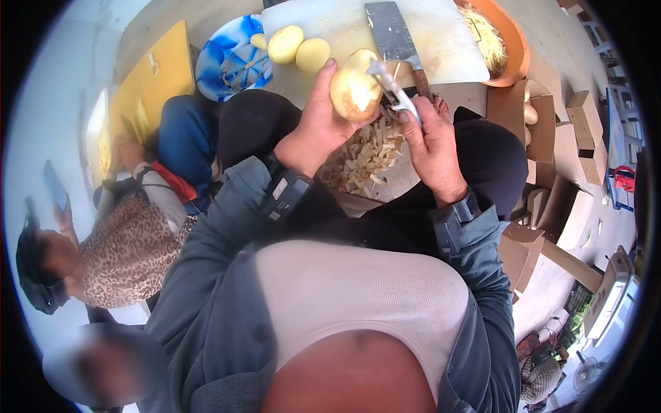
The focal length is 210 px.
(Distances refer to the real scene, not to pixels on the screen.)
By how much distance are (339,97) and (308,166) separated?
98 millimetres

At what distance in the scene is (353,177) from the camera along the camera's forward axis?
2.390 ft

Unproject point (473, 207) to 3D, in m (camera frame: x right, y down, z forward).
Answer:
(0.190, 0.009, 0.227)

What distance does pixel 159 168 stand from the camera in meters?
0.466

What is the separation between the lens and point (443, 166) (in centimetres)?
22.1

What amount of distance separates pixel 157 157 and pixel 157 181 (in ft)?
0.259

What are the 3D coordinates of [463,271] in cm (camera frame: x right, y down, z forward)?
(19.5, 10.1, 24.6)

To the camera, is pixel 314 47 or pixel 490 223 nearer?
pixel 490 223

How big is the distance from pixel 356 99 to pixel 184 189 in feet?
1.563

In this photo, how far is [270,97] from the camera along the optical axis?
30.5cm

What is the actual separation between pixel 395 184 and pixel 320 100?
21.27 inches

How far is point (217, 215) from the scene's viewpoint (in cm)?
26.0

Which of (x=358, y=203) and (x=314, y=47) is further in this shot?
(x=358, y=203)

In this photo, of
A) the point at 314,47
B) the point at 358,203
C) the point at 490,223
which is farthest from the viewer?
the point at 358,203

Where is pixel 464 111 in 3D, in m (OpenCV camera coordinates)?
(0.498, -0.323, 0.601)

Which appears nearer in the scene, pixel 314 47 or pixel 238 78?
pixel 314 47

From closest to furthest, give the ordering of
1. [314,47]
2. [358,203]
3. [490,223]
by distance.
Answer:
[490,223] < [314,47] < [358,203]

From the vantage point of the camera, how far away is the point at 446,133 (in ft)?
0.681

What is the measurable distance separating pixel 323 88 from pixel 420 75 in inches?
11.32

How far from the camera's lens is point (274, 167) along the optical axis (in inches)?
10.05

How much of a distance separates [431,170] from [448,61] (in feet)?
1.264

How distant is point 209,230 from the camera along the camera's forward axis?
10.24 inches

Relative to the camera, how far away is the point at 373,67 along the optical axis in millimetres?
188
